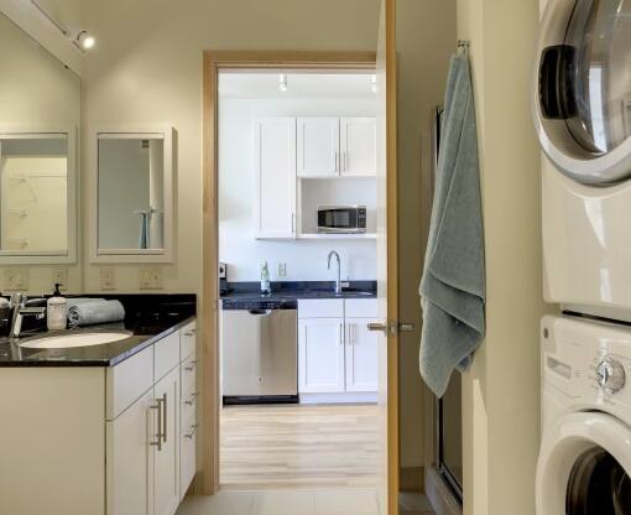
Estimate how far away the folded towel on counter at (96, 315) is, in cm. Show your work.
Endpoints: (67, 314), (124, 308)
True size ≈ 26.3 cm
Size in pixels = √((124 - 67)² + (314 - 308)²) = 57 px
Focal length ≈ 440 px
Distance = focal length · true size / size in pixels = 440 · 26.3 / 57 = 203.0 cm
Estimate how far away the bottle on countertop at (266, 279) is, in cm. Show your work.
Endpoints: (264, 261), (266, 294)
True size ≈ 30.7 cm
Size in pixels = √((266 - 264)² + (294 - 261)²) = 33 px
Distance = focal length · true size / size in pixels = 440 · 30.7 / 33 = 409.3 cm
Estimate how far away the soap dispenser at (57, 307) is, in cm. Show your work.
Endpoints: (57, 282), (57, 331)
True size ≈ 20.4 cm
Size in pixels = 331 - 282 = 49 px
Distance = focal length · true size / size in pixels = 440 · 20.4 / 49 = 183.2 cm
